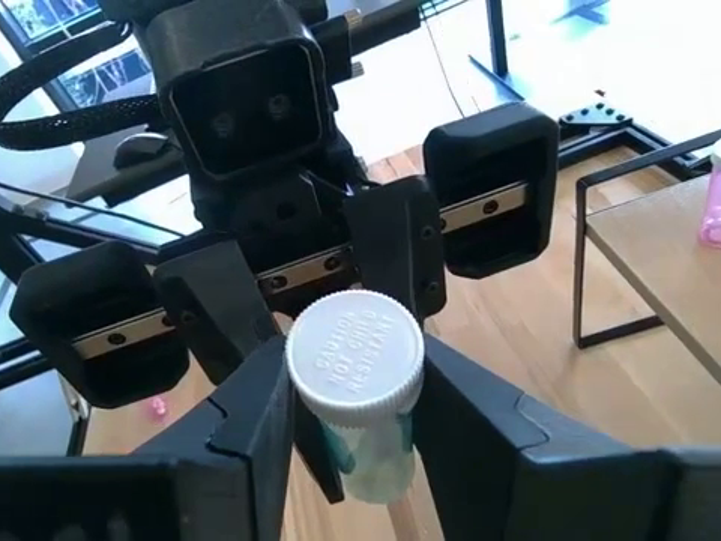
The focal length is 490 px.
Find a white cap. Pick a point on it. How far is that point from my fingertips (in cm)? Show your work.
Where the fingertips would meet: pixel (354, 354), depth: about 10.9 cm
White cap: pixel (353, 344), depth: about 9.1 cm
Ahead = object depth - fingertip depth = 9.1 - 10.9 = -1.8 cm
Right of the fingertips: about -0.2 cm
Down from the fingertips: about -0.5 cm
Total distance = sqrt(ahead^2 + right^2 + down^2) = sqrt((-1.8)^2 + (-0.2)^2 + (-0.5)^2) = 1.9 cm
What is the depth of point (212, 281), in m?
0.16
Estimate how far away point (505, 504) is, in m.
0.06
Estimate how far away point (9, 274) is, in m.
0.55
